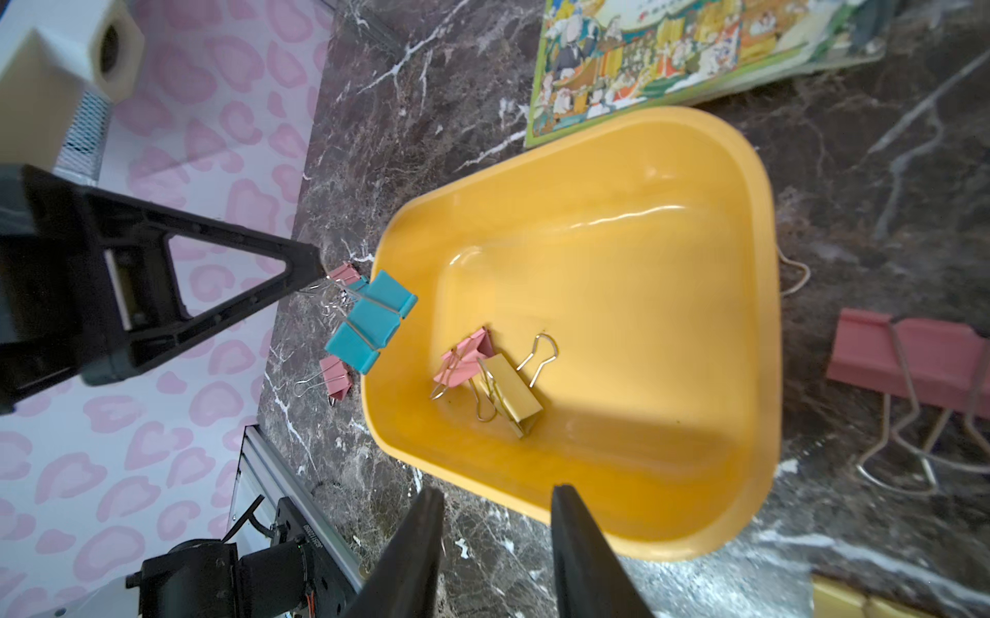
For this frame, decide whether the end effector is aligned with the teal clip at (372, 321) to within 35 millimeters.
no

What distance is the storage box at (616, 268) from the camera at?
The depth is 206 millimeters.

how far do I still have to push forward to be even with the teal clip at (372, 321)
Approx. 97 millimeters.

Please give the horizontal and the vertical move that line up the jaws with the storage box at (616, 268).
About 73 millimeters right and 17 millimeters up.

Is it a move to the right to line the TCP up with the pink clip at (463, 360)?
no

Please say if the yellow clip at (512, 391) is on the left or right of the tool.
I'm going with right.

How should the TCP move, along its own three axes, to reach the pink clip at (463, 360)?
Move 21 millimeters left, 55 millimeters down and 147 millimeters forward.

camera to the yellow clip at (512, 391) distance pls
Around 227 millimeters.

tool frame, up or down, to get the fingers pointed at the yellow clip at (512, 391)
It's down in the gripper's frame.

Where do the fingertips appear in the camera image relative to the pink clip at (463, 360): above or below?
In the camera image, the fingertips are below the pink clip at (463, 360).

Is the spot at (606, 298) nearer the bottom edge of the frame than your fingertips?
No.

